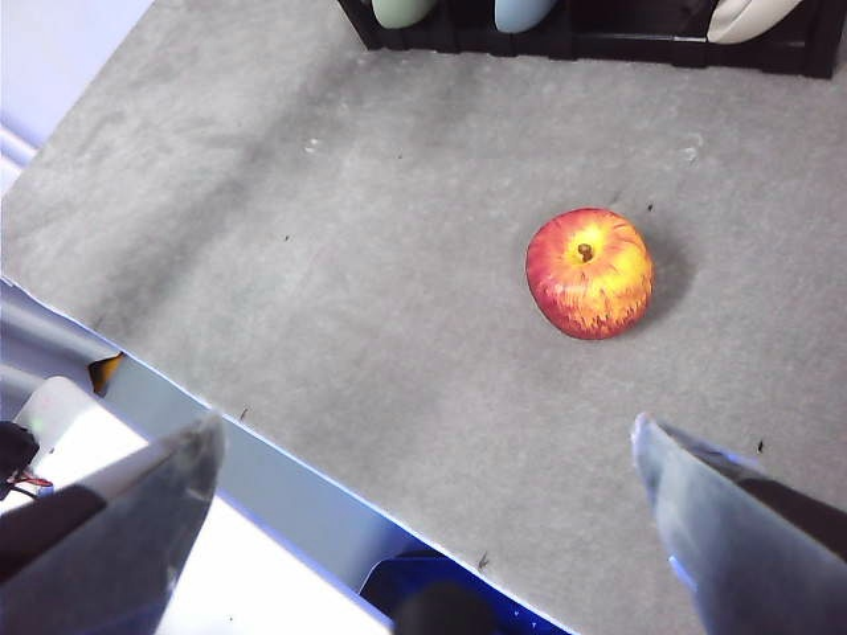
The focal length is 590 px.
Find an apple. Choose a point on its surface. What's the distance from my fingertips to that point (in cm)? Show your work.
Where the fingertips would meet: pixel (433, 430), depth ≈ 13.4 cm
Apple: pixel (589, 271), depth ≈ 32.3 cm
Ahead = object depth - fingertip depth = 32.3 - 13.4 = 18.9 cm
Right of the fingertips ≈ 8.4 cm
Down from the fingertips ≈ -5.0 cm
Total distance = √(ahead² + right² + down²) = √(18.9² + 8.4² + (-5.0)²) = 21.3 cm
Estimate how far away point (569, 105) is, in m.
0.461
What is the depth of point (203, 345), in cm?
50.7
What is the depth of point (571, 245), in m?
0.337
